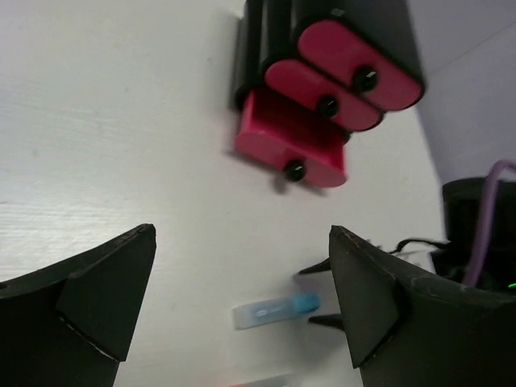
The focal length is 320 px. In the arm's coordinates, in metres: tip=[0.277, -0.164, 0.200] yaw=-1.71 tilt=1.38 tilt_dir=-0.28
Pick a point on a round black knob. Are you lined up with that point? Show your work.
Round black knob: pixel (294, 171)
Spot straight below the gripper: (127, 287)
Gap right in the picture: about 0.170 m
Gap up in the picture: about 0.156 m
Picture right, in the arm's axes = (cos(yaw), sin(yaw)) = (cos(-1.71), sin(-1.71)) = (-0.139, -0.990)
Picture up, in the arm's axes = (-sin(yaw), cos(yaw)) = (0.990, -0.139)
Move = gap right * picture right + gap up * picture up = 0.170 * (-0.139, -0.990) + 0.156 * (0.990, -0.139) = (0.131, -0.190) m
Target = tip + move = (0.277, -0.164) + (0.131, -0.190) = (0.408, -0.354) m
Distance to move = sqrt(0.131^2 + (-0.190)^2) = 0.231 m
Lined up (within 0.02 m)? 0.231 >= 0.02, so no
